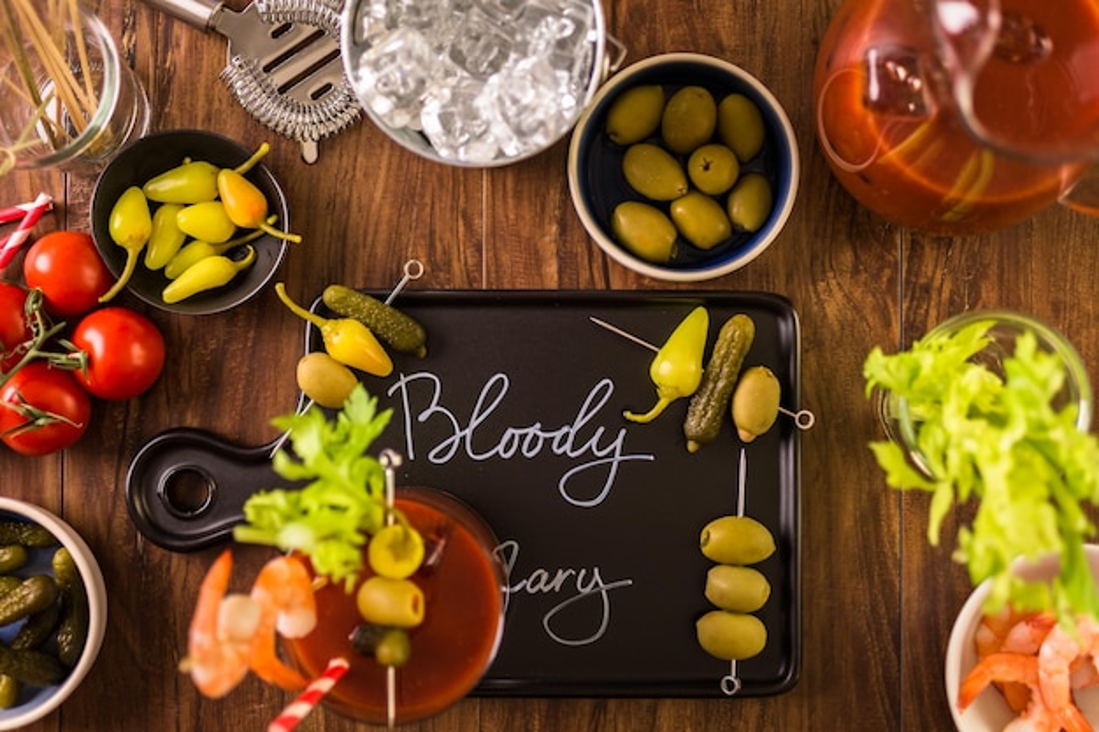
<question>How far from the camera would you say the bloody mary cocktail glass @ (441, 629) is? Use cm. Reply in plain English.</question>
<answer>Along the camera's viewing axis, the bloody mary cocktail glass @ (441, 629) is 64.0 cm out.</answer>
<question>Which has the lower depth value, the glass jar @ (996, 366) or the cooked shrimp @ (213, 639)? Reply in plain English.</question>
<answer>When the glass jar @ (996, 366) and the cooked shrimp @ (213, 639) are compared by distance to the camera, the closer is the cooked shrimp.</answer>
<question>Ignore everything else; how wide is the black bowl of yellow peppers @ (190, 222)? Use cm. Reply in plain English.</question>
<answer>A grasp on the black bowl of yellow peppers @ (190, 222) requires a jaw opening of about 9.0 cm.</answer>
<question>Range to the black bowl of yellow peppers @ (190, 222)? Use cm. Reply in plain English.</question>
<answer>The distance from the camera to the black bowl of yellow peppers @ (190, 222) is 70.2 cm.</answer>
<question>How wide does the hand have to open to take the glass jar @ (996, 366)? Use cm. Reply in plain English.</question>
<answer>The real-world width of the glass jar @ (996, 366) is close to 8.8 cm.</answer>
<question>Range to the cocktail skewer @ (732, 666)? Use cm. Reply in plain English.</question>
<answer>The cocktail skewer @ (732, 666) has a depth from the camera of 71.3 cm.</answer>
